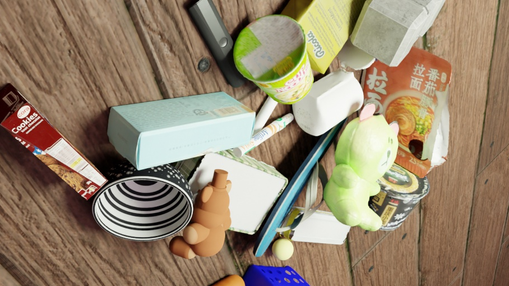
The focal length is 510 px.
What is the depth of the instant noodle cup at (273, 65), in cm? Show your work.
Opposite edges: (279, 14), (279, 103)
Physical span: about 12.2 cm
Apparent span = 103 - 14 = 89 px
Depth = focal length * physical span / apparent span = 510 * 12.2 / 89 = 69.9 cm
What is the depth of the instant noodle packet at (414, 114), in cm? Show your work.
Opposite edges: (417, 47), (417, 175)
Physical span: about 22.3 cm
Apparent span = 175 - 47 = 128 px
Depth = focal length * physical span / apparent span = 510 * 22.3 / 128 = 88.9 cm
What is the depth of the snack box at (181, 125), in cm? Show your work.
Opposite edges: (108, 139), (254, 119)
Physical span: about 18.6 cm
Apparent span = sqrt((254 - 108)^2 + (139 - 119)^2) = 147 px
Depth = focal length * physical span / apparent span = 510 * 18.6 / 147 = 64.5 cm
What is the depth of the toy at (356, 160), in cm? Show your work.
Opposite edges: (374, 104), (349, 225)
Physical span: about 20.7 cm
Apparent span = sqrt((374 - 349)^2 + (225 - 104)^2) = 124 px
Depth = focal length * physical span / apparent span = 510 * 20.7 / 124 = 85.1 cm
